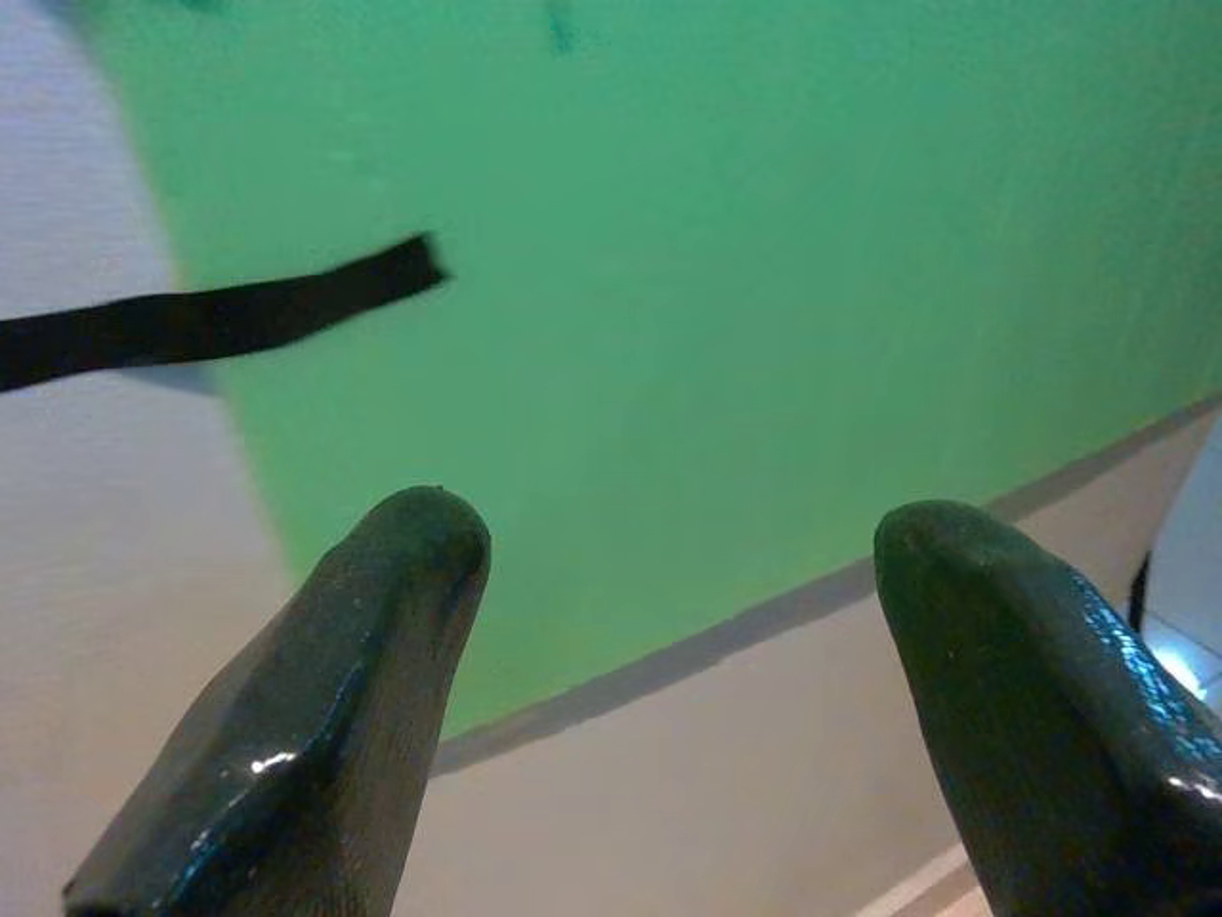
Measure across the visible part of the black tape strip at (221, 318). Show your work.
True size ≈ 1.5 cm
Edges: (215, 289), (230, 358)
Apparent size = √((230 - 215)² + (358 - 289)²) = 71 px
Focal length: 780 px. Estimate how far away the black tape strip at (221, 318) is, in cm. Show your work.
Distance = focal length · true size / apparent size = 780 · 1.5 / 71 = 16.5 cm
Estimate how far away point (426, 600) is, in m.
0.079
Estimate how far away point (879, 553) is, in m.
0.102
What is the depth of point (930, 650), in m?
0.087
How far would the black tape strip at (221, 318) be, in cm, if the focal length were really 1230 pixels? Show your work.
Distance = focal length · true size / apparent size = 1230 · 1.5 / 71 = 26.0 cm
